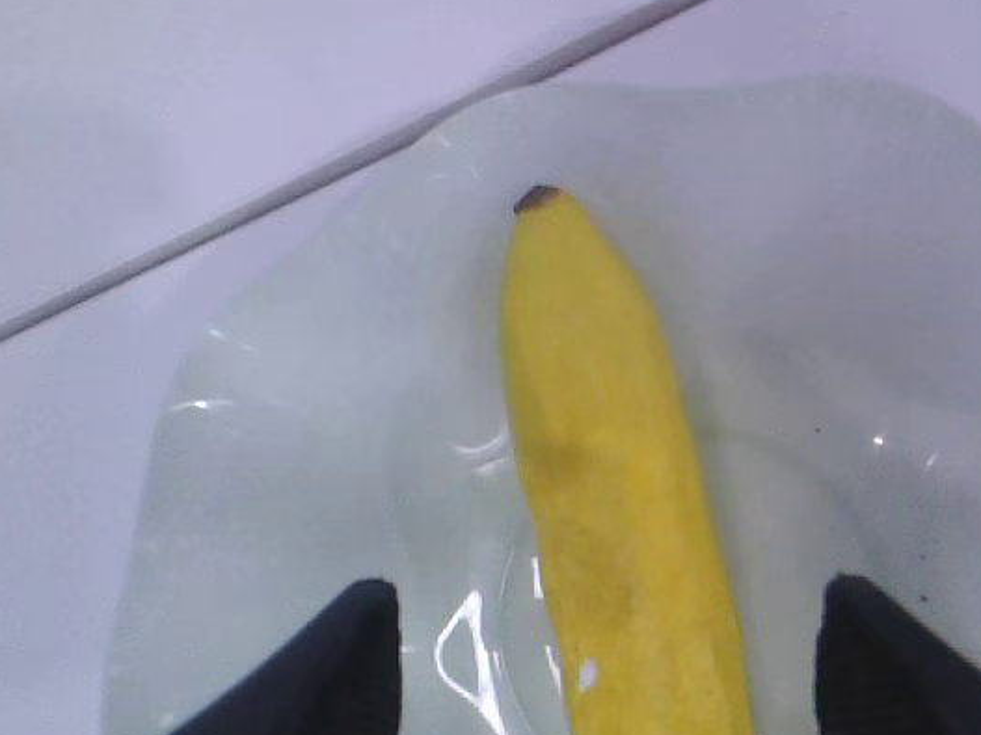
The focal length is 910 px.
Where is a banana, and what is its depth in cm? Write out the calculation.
Position in the image: (654, 676)
Opposite edges: (541, 555), (711, 523)
Size in pixels = sqrt((711 - 541)^2 + (555 - 523)^2) = 173 px
Physical size ≈ 3.5 cm
Distance from the camera = focal length * physical size / size in pixels = 910 * 3.5 / 173 = 18.4 cm
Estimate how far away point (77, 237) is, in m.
0.24
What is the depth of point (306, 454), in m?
0.18
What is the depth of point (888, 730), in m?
0.09
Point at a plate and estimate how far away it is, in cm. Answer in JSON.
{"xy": [931, 363], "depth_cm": 19.2}
